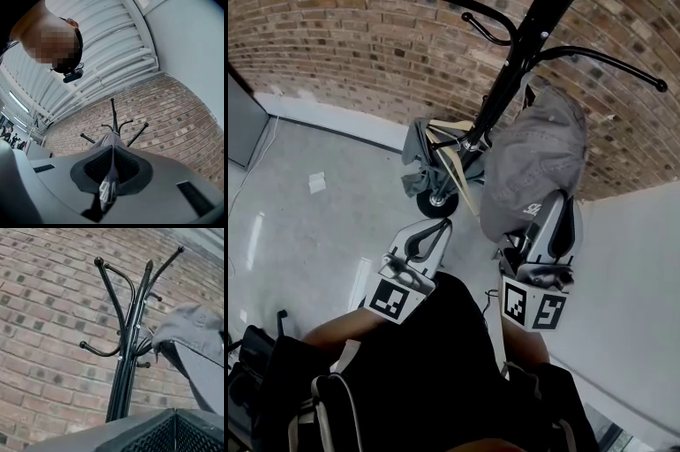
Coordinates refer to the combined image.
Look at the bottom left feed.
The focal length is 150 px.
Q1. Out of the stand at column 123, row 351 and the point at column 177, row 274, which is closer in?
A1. The stand at column 123, row 351.

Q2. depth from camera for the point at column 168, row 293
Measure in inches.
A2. 33.1 inches.

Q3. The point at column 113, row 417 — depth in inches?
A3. 13.6 inches.

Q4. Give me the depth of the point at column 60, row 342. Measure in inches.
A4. 26.7 inches.

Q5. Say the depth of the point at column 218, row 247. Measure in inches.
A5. 41.9 inches.

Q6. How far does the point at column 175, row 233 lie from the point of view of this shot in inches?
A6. 41.7 inches.

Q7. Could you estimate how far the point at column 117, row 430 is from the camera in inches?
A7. 3.3 inches.

